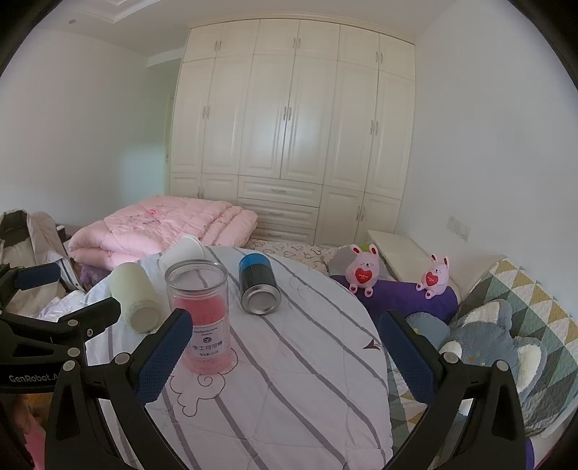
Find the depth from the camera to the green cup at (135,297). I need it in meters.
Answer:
0.26m
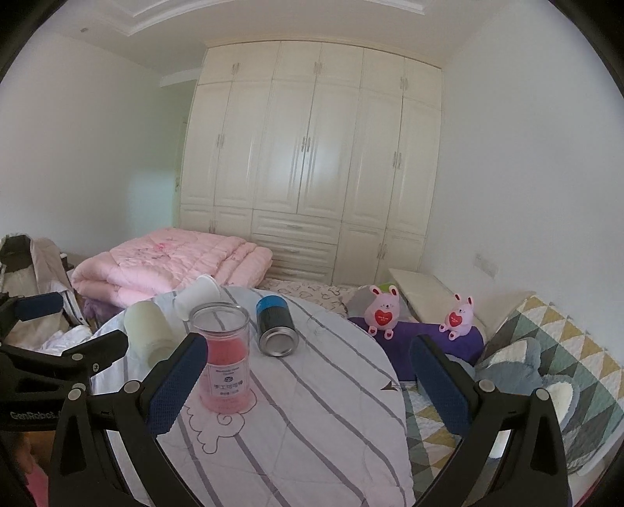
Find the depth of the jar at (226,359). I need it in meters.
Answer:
0.23m
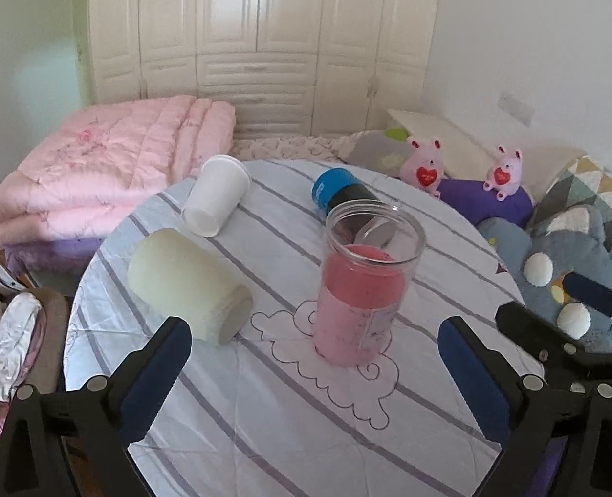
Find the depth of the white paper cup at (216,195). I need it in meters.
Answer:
0.35m
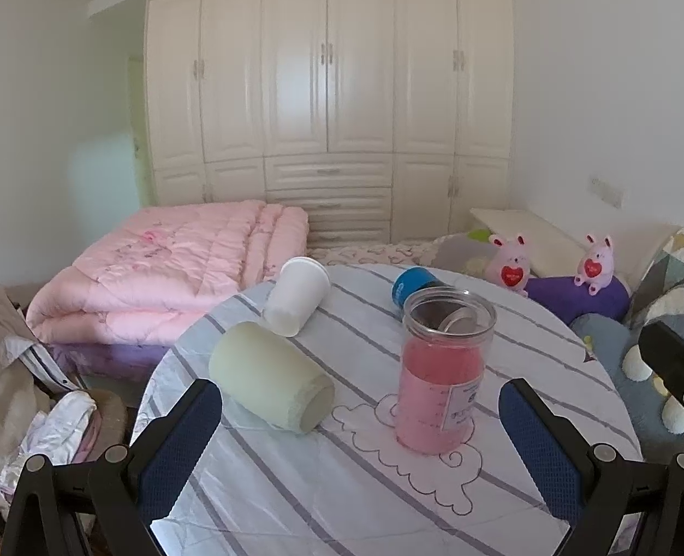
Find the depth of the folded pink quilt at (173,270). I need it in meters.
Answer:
0.95m
